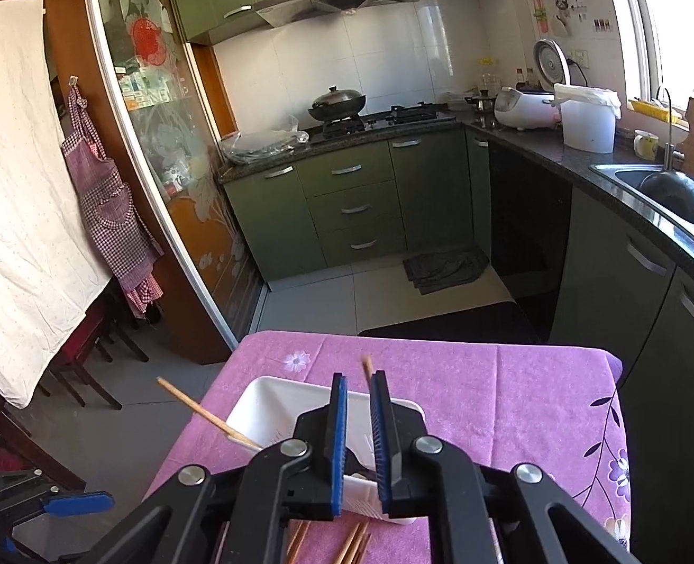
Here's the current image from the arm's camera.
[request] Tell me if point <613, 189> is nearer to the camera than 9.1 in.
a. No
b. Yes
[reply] a
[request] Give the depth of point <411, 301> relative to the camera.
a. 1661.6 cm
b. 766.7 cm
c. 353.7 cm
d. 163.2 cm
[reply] d
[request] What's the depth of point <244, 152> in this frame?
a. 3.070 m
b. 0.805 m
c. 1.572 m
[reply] c
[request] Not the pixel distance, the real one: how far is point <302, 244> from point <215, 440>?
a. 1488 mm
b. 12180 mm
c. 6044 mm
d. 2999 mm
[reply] a
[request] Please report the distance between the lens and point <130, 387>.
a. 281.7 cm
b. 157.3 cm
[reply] b
